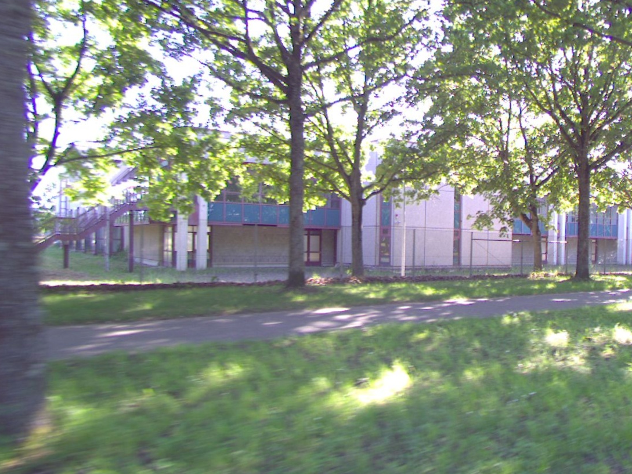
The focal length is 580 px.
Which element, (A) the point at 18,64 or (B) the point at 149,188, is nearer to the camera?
(A) the point at 18,64

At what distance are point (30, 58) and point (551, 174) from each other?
24.6m

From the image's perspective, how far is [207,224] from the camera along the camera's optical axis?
34.8 m

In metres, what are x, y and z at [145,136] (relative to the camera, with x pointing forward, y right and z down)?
(17.52, -4.77, -2.77)

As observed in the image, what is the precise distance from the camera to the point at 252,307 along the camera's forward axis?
421 inches

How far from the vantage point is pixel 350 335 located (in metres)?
7.74

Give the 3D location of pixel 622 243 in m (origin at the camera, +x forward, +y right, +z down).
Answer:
(54.09, 30.75, 0.59)

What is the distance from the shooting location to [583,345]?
7562 mm

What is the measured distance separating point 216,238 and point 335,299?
26865mm

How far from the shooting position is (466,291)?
14.0m

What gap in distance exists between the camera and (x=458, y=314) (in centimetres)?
971

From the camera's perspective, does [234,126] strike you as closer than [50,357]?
No

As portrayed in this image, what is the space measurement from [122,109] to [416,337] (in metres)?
12.1

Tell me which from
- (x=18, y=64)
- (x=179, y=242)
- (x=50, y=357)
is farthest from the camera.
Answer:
(x=179, y=242)

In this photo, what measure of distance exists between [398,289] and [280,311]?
190 inches

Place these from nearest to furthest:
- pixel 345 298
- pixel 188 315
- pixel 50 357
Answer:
pixel 50 357, pixel 188 315, pixel 345 298

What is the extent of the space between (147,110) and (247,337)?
835cm

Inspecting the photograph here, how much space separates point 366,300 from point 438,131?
773 cm

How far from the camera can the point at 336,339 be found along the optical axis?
24.6 feet

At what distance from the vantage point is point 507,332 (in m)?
8.43

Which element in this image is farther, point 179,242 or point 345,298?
point 179,242

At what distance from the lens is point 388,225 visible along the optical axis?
3583cm

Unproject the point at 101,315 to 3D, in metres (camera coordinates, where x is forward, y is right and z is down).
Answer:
(9.43, -3.23, 1.16)
